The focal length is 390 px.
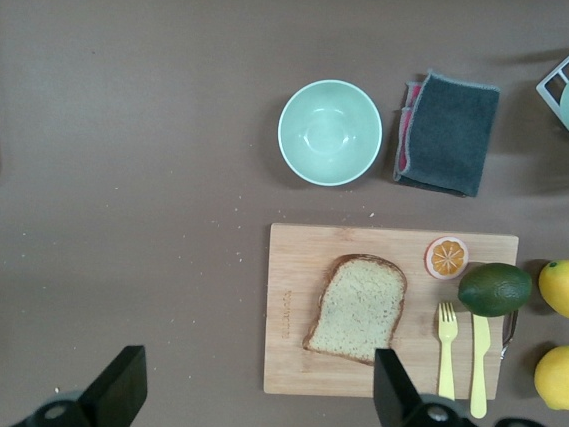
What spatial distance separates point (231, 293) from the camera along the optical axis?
0.526 metres

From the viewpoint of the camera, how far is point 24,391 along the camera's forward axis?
0.543 m

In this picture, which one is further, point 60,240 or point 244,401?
point 244,401

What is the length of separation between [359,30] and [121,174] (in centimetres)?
35.3

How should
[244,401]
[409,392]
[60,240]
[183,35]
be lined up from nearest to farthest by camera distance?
[409,392] < [183,35] < [60,240] < [244,401]

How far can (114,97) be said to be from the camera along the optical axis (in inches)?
19.27

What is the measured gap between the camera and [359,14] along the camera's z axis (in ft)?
1.570

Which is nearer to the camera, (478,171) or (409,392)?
(409,392)

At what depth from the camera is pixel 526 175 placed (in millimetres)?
507

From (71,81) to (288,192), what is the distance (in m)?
0.306

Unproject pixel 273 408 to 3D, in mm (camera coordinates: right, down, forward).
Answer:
(-16, 280, 549)

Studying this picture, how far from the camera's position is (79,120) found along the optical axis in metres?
0.493

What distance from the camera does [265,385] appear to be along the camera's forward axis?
1.744 ft

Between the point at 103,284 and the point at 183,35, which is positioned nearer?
the point at 183,35

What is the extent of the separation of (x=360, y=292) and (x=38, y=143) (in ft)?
1.495

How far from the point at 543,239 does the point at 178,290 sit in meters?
0.501

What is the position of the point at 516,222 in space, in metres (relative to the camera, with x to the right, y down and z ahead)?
(0.313, 0.012, 0.515)

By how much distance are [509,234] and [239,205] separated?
1.200 feet

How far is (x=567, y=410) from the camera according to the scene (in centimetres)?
55.4

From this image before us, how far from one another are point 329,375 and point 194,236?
0.265 meters

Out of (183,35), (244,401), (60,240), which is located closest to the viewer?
(183,35)

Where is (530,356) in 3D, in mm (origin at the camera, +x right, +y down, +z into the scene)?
(351, 205, 541)

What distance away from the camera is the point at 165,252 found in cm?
51.7
